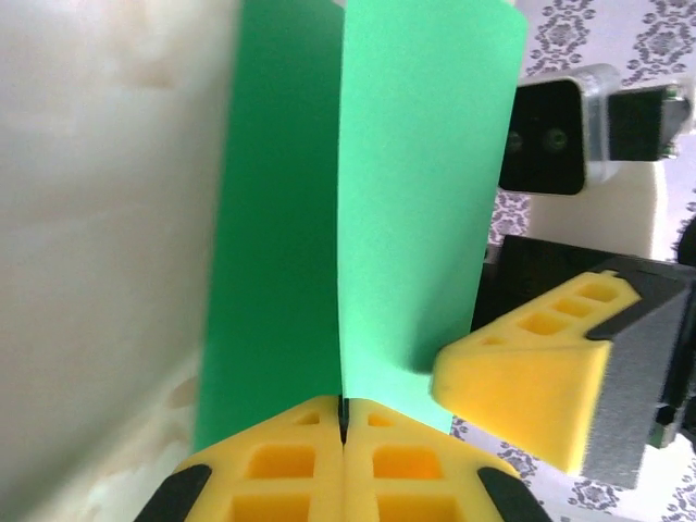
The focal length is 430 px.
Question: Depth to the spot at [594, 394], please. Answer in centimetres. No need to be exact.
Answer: Roughly 10 centimetres.

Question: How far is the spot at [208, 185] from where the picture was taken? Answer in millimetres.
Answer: Roughly 90 millimetres.

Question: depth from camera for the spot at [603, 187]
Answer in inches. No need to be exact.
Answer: Roughly 6 inches.

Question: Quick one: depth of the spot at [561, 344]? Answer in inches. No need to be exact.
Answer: Roughly 4 inches.

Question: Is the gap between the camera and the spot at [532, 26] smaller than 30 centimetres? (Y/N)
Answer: N.

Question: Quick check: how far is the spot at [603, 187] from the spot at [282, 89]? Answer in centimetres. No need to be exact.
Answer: Roughly 13 centimetres.

